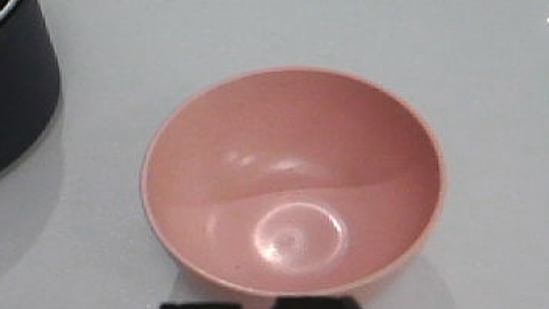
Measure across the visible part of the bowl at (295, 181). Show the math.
Actual span ≈ 13.9 cm
Opposite edges: (141, 185), (443, 177)
Span in the image = √((443 − 141)² + (185 − 177)²) = 302 px
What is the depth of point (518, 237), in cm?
38.3
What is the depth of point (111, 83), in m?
0.49
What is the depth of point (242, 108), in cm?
40.1
